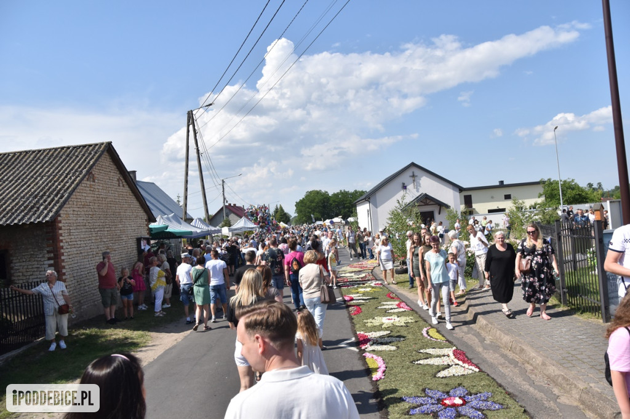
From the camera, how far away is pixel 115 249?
14914 mm

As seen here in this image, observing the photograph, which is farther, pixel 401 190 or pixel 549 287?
pixel 401 190

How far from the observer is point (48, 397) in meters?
6.88

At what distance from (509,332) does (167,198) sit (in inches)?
1290

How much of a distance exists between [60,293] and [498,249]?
30.3 ft

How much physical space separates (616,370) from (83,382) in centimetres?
302

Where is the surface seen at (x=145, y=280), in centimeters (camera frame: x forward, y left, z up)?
(1675, 641, -269)

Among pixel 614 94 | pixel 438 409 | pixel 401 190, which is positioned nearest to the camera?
pixel 438 409

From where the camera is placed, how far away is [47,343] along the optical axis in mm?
9883

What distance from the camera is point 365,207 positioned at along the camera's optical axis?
47.3m

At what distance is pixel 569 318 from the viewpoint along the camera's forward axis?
8.19 metres

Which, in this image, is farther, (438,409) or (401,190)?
(401,190)

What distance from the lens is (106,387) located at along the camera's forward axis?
2051mm

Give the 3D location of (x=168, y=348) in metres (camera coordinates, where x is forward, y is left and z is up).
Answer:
(9.39, 3.10, -2.94)

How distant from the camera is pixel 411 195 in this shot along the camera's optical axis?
142 ft

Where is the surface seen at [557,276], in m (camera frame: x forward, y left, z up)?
(8.02, -4.39, -1.22)

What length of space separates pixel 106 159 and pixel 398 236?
1093 cm

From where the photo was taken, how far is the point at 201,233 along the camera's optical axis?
73.4 ft

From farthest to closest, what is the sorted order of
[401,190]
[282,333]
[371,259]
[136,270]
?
1. [401,190]
2. [371,259]
3. [136,270]
4. [282,333]

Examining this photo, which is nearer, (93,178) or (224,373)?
(224,373)

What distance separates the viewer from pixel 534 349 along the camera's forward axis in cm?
649

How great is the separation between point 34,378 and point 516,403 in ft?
25.4

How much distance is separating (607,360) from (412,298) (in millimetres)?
9921
